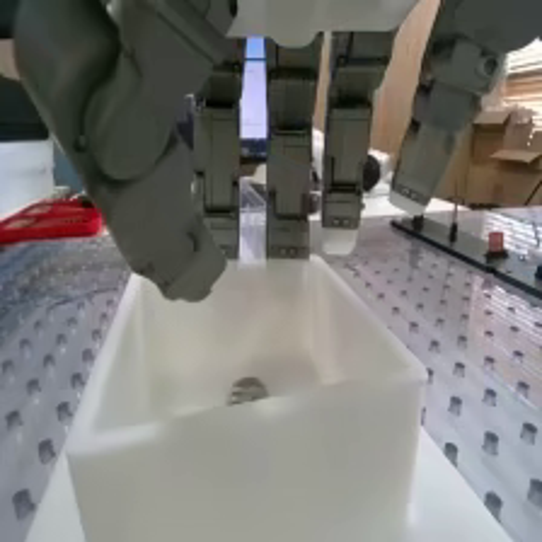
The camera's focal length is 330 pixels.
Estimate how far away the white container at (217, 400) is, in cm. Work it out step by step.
True span ≈ 10.8 cm
Edge pixels: (83, 400), (422, 400)
Span in the image = 422 - 83 = 339 px
Depth = focal length × true span / span in the image = 330 × 10.8 / 339 = 10.5 cm
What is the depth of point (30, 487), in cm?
14.8
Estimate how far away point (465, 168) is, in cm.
334.2
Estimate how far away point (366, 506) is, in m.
0.11
